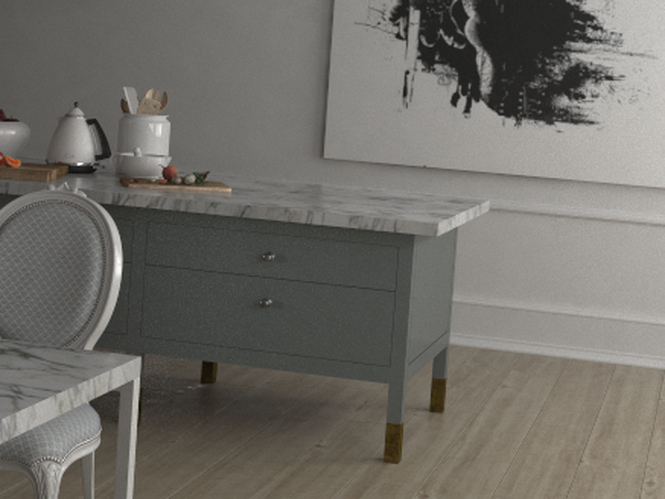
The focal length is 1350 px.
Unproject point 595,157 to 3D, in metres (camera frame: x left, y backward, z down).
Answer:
(-1.09, -5.51, -0.38)

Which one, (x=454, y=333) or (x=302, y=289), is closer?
(x=302, y=289)

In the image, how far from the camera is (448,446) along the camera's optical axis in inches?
165

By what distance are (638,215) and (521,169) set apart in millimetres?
520

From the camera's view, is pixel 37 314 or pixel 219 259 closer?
pixel 37 314

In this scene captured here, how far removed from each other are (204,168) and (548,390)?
192 centimetres

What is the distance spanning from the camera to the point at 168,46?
6025 millimetres

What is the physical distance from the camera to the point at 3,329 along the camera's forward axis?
3.06 m

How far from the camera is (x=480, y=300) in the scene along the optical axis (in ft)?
18.9

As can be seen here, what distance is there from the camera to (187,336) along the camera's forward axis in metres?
4.12

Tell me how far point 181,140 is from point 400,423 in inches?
97.2

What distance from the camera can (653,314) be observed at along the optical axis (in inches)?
219

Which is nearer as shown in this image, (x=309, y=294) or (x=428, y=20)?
(x=309, y=294)

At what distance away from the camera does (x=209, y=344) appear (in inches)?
162

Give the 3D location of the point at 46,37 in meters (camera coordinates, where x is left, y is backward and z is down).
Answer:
(1.30, -6.18, -0.97)

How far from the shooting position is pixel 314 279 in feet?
13.1

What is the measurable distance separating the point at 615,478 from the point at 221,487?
116cm

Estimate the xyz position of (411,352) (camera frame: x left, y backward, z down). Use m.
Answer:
(-0.24, -4.01, 0.30)

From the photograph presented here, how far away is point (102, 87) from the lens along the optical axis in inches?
241

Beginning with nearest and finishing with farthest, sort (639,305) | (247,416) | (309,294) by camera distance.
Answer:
1. (309,294)
2. (247,416)
3. (639,305)

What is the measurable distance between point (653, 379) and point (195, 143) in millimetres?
2239

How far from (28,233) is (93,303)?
0.23 meters

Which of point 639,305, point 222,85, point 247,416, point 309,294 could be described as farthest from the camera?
point 222,85
